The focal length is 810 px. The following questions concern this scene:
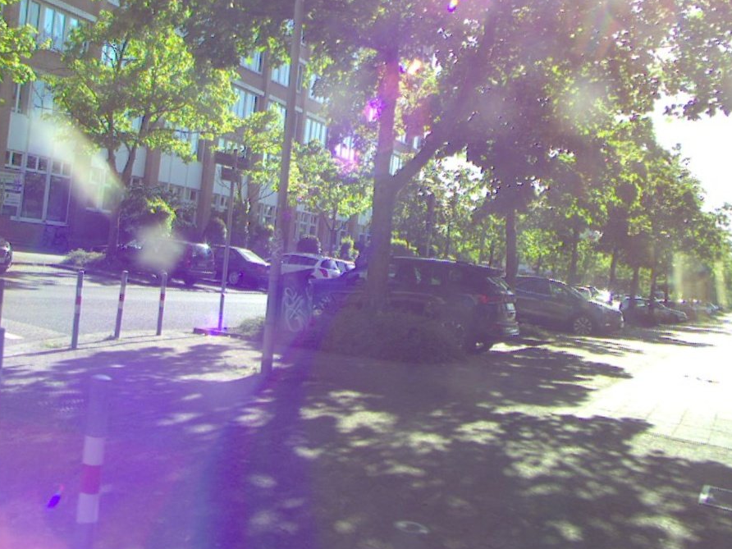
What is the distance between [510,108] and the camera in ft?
52.4

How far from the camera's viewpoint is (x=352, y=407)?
7.62 m

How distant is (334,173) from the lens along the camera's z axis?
39.1 meters

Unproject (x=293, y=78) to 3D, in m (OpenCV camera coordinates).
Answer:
(-0.82, -2.13, 9.05)

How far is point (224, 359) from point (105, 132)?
19606 millimetres

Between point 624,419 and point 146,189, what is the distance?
38751 mm

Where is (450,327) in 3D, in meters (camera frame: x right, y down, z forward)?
(1.42, 0.88, 14.36)

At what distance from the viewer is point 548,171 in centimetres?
1893

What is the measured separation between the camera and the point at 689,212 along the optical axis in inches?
1289

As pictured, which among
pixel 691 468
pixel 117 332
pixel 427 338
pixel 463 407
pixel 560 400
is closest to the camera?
pixel 691 468

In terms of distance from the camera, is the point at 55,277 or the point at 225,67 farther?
the point at 55,277

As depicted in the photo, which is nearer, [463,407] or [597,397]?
[463,407]

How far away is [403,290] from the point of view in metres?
14.4

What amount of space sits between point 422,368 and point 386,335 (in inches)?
42.1

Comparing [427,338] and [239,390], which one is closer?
[239,390]

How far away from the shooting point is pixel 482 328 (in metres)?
13.9

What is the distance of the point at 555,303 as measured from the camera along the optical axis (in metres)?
25.8

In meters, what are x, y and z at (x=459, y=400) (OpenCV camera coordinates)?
(0.94, 1.24, 8.59)

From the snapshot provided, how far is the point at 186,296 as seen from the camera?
72.5 ft

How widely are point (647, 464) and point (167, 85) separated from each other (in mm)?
20932

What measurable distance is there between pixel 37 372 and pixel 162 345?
3.13 m

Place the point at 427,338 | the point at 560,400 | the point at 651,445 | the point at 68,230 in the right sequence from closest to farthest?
the point at 651,445 → the point at 560,400 → the point at 427,338 → the point at 68,230

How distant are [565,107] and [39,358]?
8134 millimetres
